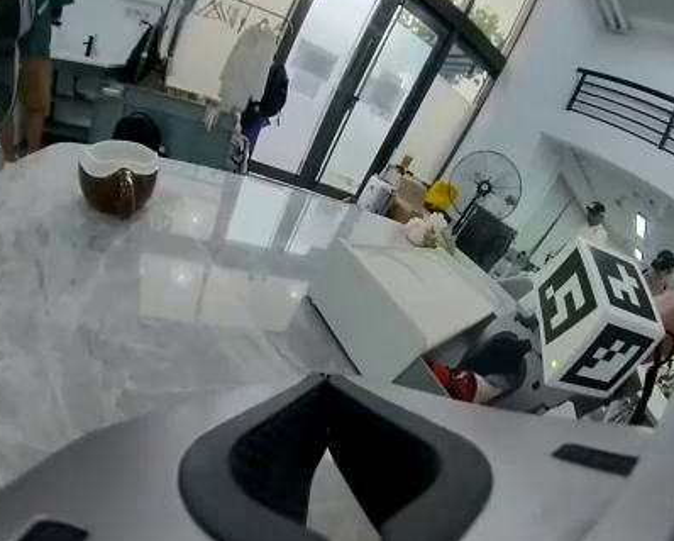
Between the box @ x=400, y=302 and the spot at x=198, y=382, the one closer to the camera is the spot at x=198, y=382.
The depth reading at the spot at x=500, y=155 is 234.9 cm.
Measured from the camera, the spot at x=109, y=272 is 18.7 cm away.
